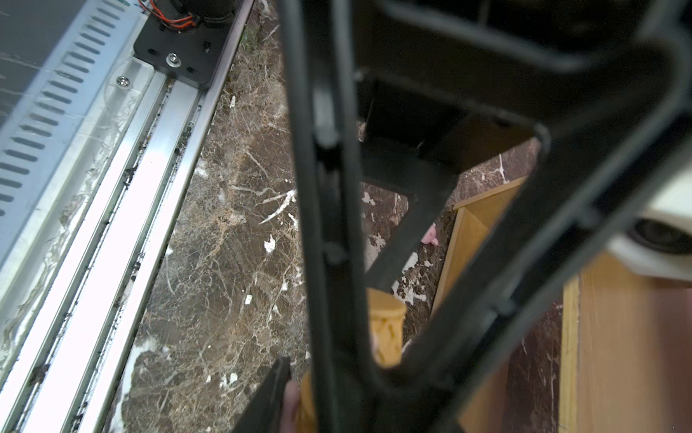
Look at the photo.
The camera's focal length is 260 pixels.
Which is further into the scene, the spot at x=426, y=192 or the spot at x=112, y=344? spot at x=112, y=344
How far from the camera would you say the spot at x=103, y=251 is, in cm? 21.5
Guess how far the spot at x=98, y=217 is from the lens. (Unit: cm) 21.9
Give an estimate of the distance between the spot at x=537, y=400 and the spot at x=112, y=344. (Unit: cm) 56.7
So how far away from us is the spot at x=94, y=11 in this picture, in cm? 25.3
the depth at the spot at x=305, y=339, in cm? 27.3
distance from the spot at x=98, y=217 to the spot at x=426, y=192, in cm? 26.7
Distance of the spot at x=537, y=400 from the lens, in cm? 41.5
